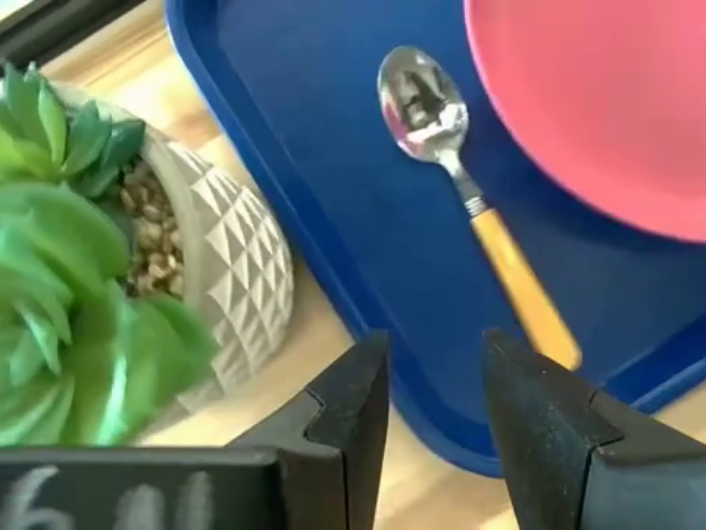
Compare the spot at pixel x=215, y=172 with the spot at pixel x=30, y=118: which one is closer to the camera? Reply in plain English.
The spot at pixel x=30, y=118 is the nearer one.
Given the spot at pixel x=294, y=111 and the spot at pixel x=63, y=134, return the one farther from the camera. Reply in plain English.
I think the spot at pixel x=294, y=111.
quick q: the spot at pixel x=621, y=225 under 50 cm from the cam? (yes/no)
yes
Pick the nearer of the spot at pixel x=0, y=256 and the spot at pixel x=358, y=331. Reply in plain English.
Closer: the spot at pixel x=0, y=256
